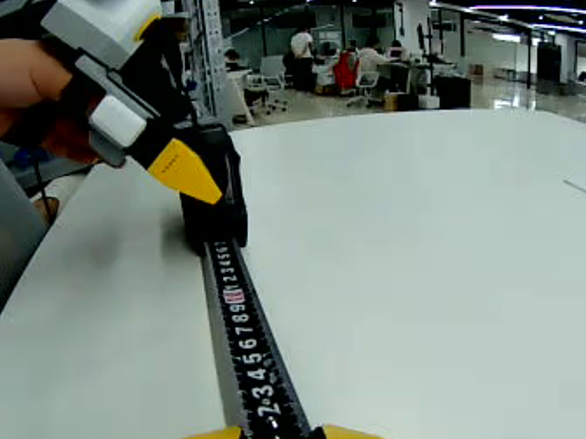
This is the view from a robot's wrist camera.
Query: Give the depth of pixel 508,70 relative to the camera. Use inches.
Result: roughly 193.2in
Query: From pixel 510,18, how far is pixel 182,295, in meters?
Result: roughly 7.259m
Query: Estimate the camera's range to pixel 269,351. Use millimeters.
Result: roughly 157mm
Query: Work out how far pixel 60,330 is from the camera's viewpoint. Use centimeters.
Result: roughly 19.3cm
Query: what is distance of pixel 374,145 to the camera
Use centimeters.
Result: roughly 50.2cm
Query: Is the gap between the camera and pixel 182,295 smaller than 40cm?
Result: yes
